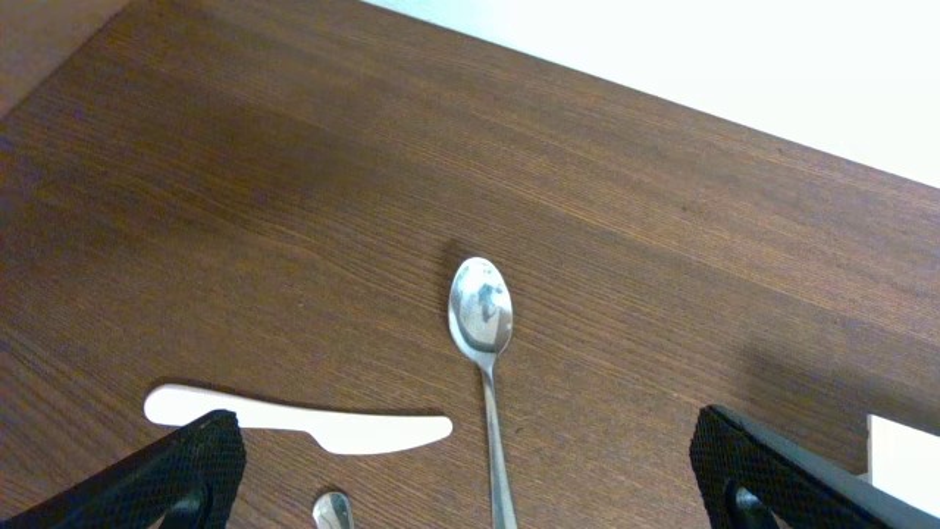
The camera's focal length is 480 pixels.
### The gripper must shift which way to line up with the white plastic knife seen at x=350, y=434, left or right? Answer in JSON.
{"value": "left"}

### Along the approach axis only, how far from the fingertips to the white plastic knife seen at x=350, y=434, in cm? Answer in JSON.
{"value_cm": 13.2}

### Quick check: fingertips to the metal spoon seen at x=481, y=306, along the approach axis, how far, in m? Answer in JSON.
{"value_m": 0.183}

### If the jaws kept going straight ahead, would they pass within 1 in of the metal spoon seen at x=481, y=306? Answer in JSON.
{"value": false}

